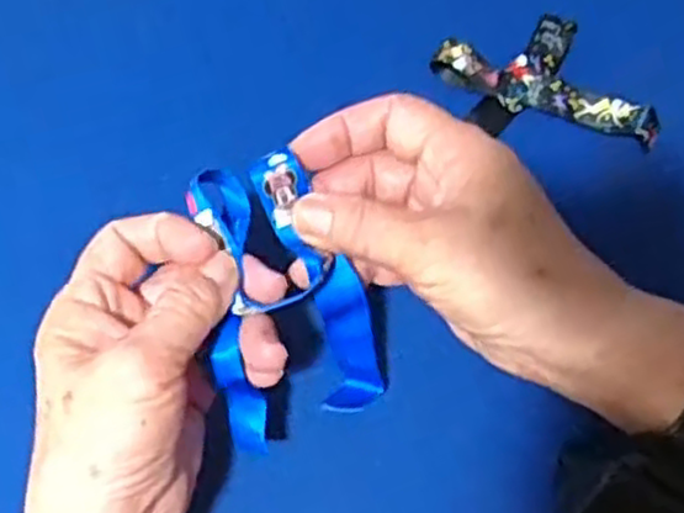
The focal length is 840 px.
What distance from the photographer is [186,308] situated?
31.8 cm

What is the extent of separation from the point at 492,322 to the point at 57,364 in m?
0.162

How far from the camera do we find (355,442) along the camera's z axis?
15.40 inches

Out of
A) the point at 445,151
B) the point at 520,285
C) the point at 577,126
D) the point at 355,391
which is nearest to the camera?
the point at 520,285

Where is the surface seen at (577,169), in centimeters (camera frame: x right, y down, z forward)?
(13.1, -4.8, 47.1)

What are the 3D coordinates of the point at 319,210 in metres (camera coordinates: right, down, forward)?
(-0.009, -0.019, 0.342)

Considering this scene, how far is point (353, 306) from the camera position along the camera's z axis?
0.361 m

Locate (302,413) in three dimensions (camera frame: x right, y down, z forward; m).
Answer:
(-0.018, 0.073, 0.389)

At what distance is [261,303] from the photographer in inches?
13.37

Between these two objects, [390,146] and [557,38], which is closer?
[390,146]

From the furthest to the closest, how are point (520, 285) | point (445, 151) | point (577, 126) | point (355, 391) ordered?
1. point (577, 126)
2. point (355, 391)
3. point (445, 151)
4. point (520, 285)

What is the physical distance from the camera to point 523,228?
31.5 centimetres

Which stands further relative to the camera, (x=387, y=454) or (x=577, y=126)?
(x=577, y=126)

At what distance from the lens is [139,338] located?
0.999 ft

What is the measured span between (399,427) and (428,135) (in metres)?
0.138

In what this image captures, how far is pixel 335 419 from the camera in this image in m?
0.391

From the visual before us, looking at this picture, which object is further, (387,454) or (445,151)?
(387,454)

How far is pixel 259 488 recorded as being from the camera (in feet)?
1.235

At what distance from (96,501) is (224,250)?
0.108 m

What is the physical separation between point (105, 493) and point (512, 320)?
15.8cm

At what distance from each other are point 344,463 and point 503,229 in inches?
5.56

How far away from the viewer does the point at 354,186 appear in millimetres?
364

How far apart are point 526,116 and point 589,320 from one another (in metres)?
0.185
